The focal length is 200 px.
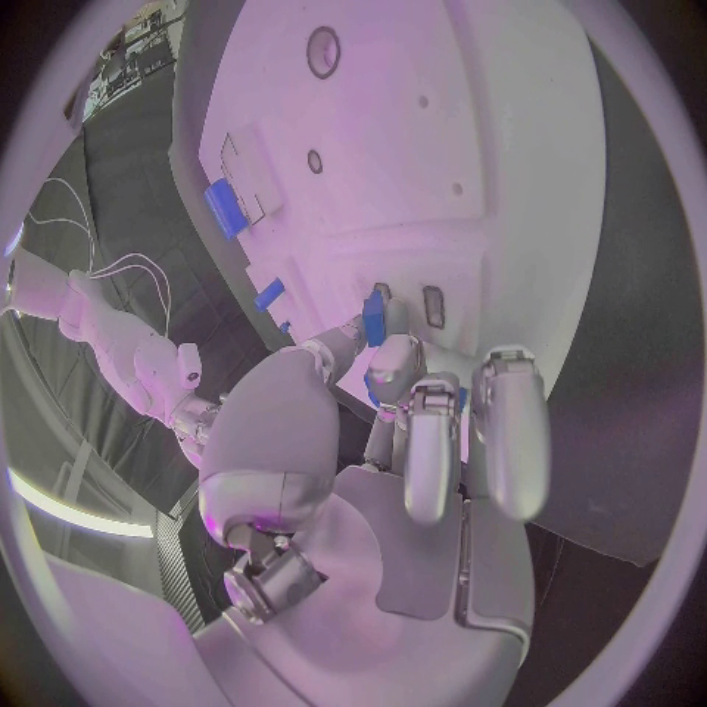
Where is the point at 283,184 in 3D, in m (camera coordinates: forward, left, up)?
(0.134, 0.060, 0.112)

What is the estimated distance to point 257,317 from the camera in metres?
0.541

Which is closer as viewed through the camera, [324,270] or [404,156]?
[404,156]

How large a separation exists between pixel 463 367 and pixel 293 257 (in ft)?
0.591

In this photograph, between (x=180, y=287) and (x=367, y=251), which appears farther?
(x=180, y=287)

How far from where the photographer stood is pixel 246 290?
1.476 feet

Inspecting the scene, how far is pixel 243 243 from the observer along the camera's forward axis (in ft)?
0.865

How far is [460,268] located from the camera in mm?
85

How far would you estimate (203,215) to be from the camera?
335mm

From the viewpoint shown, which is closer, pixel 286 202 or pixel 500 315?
pixel 500 315

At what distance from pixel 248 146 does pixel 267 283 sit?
160mm

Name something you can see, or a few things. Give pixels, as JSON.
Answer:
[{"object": "small blue peg", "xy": [376, 314]}]

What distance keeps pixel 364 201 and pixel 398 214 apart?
0.021 meters

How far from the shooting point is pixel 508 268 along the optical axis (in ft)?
0.242

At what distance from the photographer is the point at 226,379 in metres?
1.050

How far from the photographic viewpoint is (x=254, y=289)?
1.294ft

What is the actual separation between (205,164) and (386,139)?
295 mm

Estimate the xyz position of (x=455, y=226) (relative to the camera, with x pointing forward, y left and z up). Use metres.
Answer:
(0.080, -0.046, 0.049)
